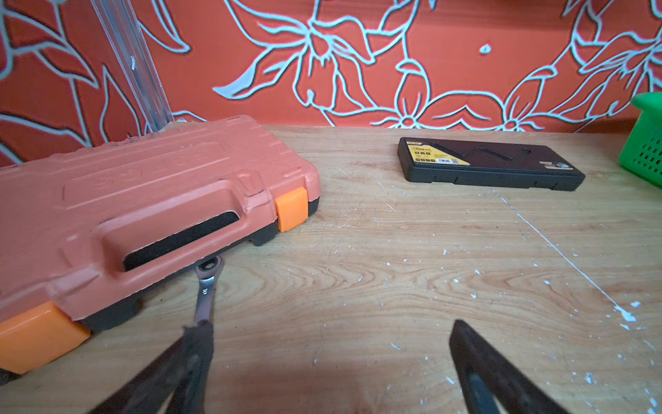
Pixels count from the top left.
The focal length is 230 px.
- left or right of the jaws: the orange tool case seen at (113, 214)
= left
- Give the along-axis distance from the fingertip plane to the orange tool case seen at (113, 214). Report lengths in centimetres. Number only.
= 8.8
